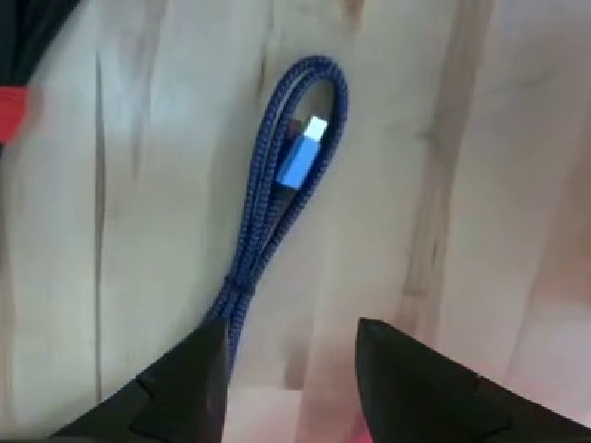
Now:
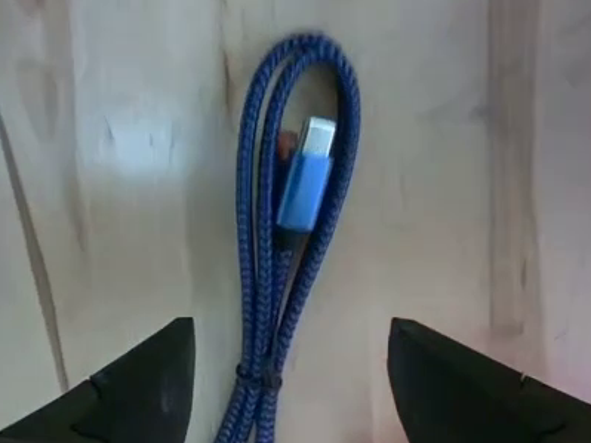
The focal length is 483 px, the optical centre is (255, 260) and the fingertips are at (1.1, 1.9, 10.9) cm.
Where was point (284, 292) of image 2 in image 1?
[270, 229]
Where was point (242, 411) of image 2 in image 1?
[224, 307]
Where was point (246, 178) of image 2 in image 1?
[262, 146]
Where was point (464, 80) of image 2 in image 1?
[417, 110]
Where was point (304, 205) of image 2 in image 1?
[296, 171]
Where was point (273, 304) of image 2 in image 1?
[261, 236]
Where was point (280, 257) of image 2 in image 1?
[273, 203]
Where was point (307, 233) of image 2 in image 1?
[294, 191]
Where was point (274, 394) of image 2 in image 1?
[248, 299]
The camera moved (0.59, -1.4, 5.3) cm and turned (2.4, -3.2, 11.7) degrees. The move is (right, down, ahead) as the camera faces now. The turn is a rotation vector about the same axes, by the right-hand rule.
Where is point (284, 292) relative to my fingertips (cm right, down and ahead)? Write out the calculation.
Match in image 1: (270, 229)
Lens distortion: small
Without the rotation = (270, 229) rotated by (-2.4, 3.2, -11.7) degrees = (292, 244)
Disparity in y = 244 − 292 = -48 px
Pixels from centre = 244 − 260 = -16 px
Depth = (focal length × move down − pixels from centre × move ahead) / disparity = (483 × (-1.4) − (-16) × 5.3) / (-48) = (-676.2 − (-84.8)) / (-48) = -591.4 / (-48) = 12.3 cm
Right of the camera = (x − centre x) × depth / focal length = (284 − 255) × 12.3 / 483 = 0.7 cm
Down from the camera = (y − centre y) × depth / focal length = (292 − 260) × 12.3 / 483 = 0.8 cm
From the fingertips = (right, down, depth) − fingertips = (0.7, 0.8, 12.3) − (1.1, 1.9, 10.9) = (-0.4, -1.1, 1.4) cm
If I closed now, would that point be between the fingertips? no
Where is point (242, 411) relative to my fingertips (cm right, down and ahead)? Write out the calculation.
Match in image 1: (224, 307)
Lens distortion: small
Without the rotation = (224, 307) rotated by (-2.4, 3.2, -11.7) degrees = (263, 330)
Disparity in y = 330 − 411 = -81 px
Pixels from centre = 330 − 260 = 70 px
Depth = (focal length × move down − pixels from centre × move ahead) / disparity = (483 × (-1.4) − 70 × 5.3) / (-81) = (-676.2 − 371) / (-81) = -1047.2 / (-81) = 12.9 cm
Right of the camera = (x − centre x) × depth / focal length = (242 − 255) × 12.9 / 483 = -0.3 cm
Down from the camera = (y − centre y) × depth / focal length = (411 − 260) × 12.9 / 483 = 4.0 cm
From the fingertips = (right, down, depth) − fingertips = (-0.3, 4.0, 12.9) − (1.1, 1.9, 10.9) = (-1.4, 2.1, 2.0) cm
If I closed now, would that point be between the fingertips? no
